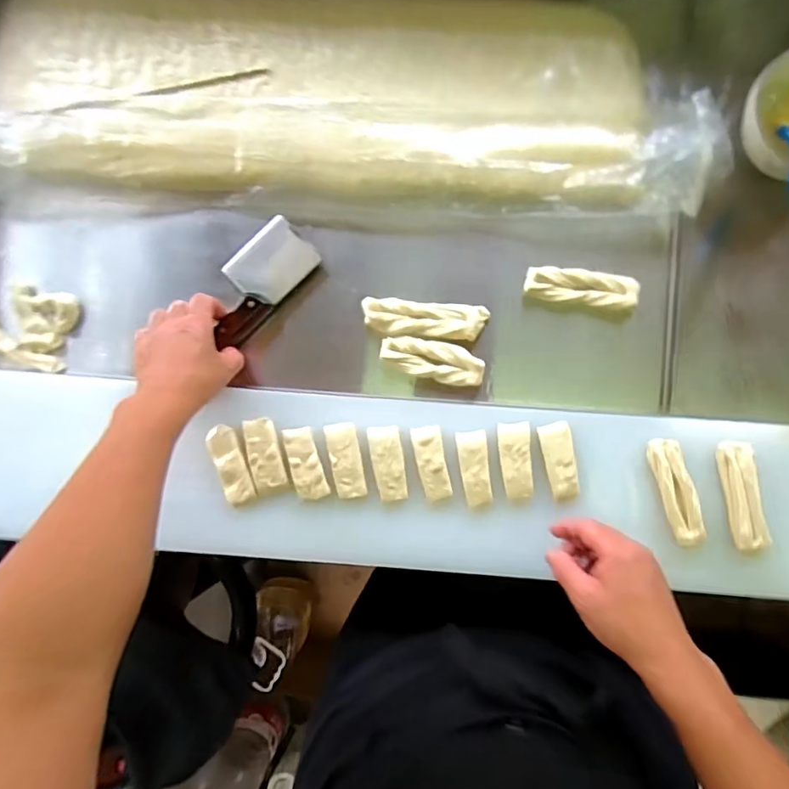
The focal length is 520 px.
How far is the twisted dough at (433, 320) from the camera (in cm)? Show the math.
Endpoints: (362, 312), (488, 322)
Actual size ≈ 13.8 cm
Size in the image = √((488 − 362)² + (322 − 312)²) = 126 px
Depth = focal length × actual size ÷ size in the image = 520 × 13.8 ÷ 126 = 57.0 cm
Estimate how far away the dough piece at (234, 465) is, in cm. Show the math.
Endpoints: (215, 425), (244, 506)
Actual size ≈ 9.2 cm
Size in the image = √((244 − 215)² + (506 − 425)²) = 86 px
Depth = focal length × actual size ÷ size in the image = 520 × 9.2 ÷ 86 = 55.6 cm
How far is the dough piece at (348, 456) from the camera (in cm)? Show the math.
Endpoints: (337, 423), (352, 499)
Actual size ≈ 8.3 cm
Size in the image = √((352 − 337)² + (499 − 423)²) = 77 px
Depth = focal length × actual size ÷ size in the image = 520 × 8.3 ÷ 77 = 56.1 cm
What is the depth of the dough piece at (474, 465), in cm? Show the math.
Endpoints: (470, 431), (480, 508)
Actual size ≈ 8.3 cm
Size in the image = √((480 − 470)² + (508 − 431)²) = 78 px
Depth = focal length × actual size ÷ size in the image = 520 × 8.3 ÷ 78 = 55.3 cm
